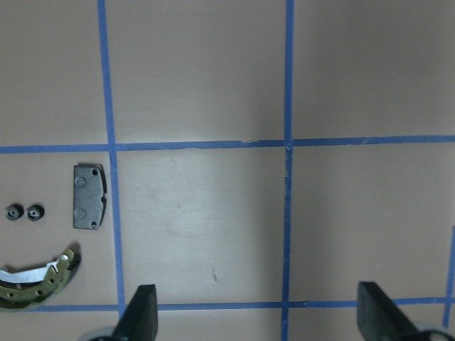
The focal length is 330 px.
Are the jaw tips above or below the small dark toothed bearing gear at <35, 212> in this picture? below
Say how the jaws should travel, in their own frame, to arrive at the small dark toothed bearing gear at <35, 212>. 28.3 cm to the left / 3.3 cm down / 29.2 cm forward
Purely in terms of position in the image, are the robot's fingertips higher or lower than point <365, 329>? higher
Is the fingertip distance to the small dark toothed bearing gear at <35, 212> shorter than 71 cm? yes
